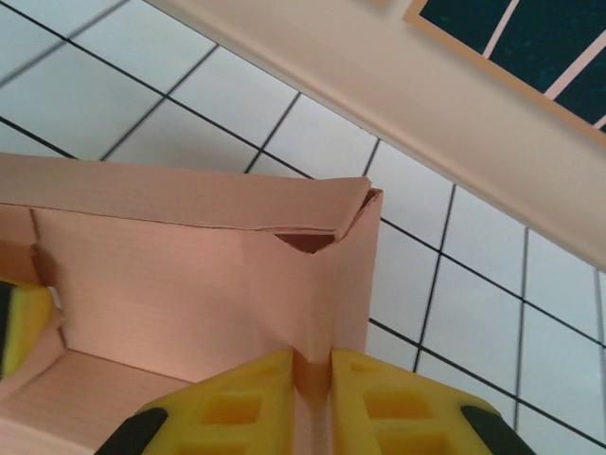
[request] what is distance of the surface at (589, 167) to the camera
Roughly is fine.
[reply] 0.38 m
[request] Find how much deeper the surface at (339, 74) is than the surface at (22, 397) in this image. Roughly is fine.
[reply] 0.26 m
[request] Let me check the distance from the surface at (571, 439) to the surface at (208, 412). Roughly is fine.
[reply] 0.38 m
